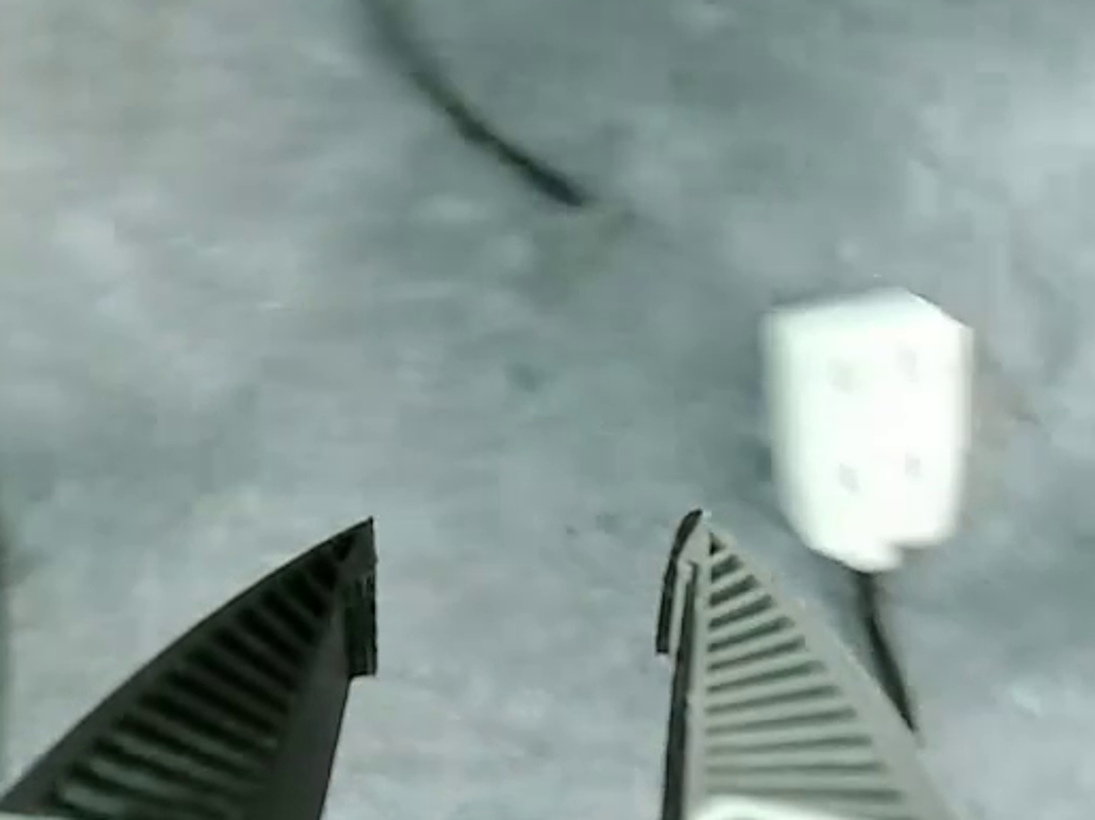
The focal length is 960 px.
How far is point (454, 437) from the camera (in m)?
0.205
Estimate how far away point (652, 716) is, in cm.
22.8
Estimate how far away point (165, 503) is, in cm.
21.5
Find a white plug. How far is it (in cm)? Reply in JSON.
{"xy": [863, 358], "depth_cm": 19.1}
